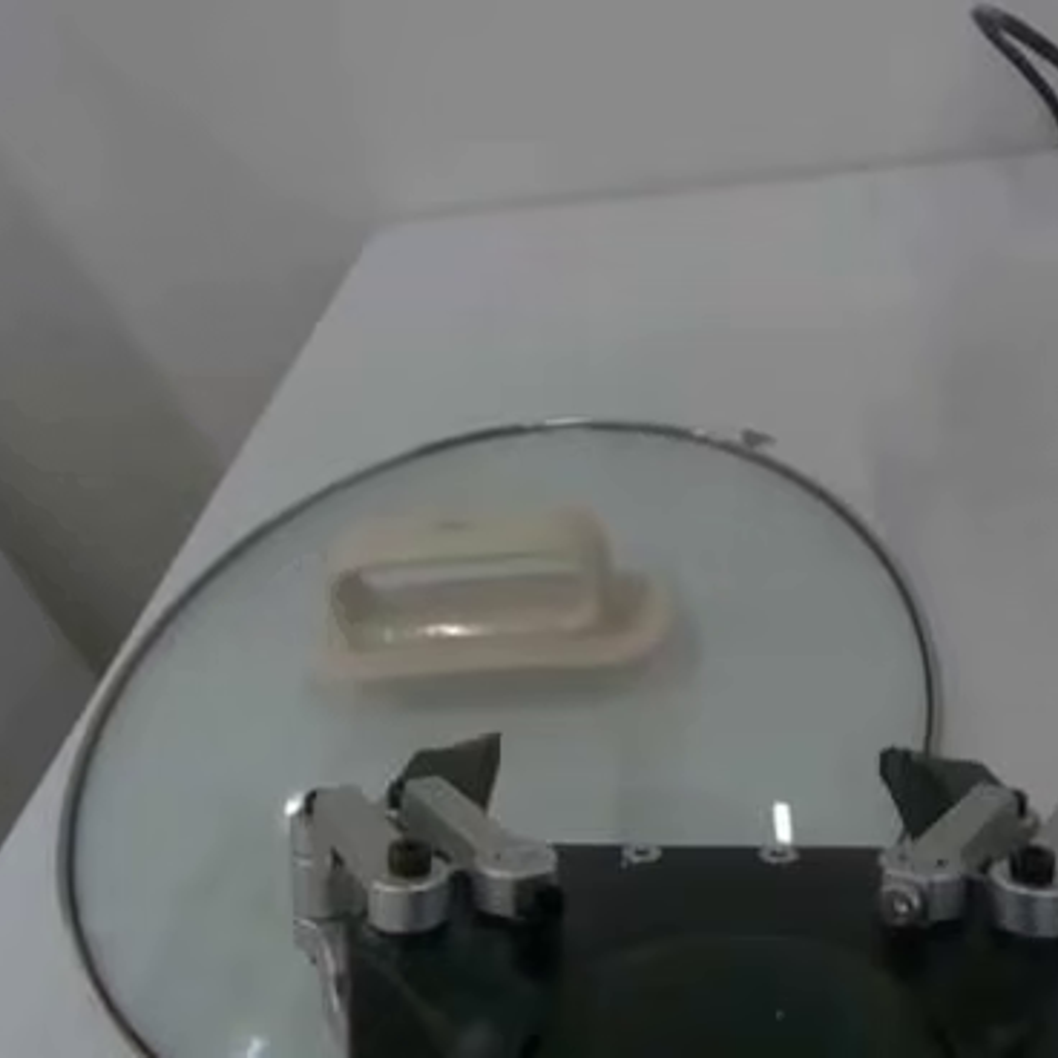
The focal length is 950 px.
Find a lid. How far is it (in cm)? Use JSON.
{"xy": [711, 743], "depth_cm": 29.4}
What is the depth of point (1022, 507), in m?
0.356
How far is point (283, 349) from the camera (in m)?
0.693
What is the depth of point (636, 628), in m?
0.289
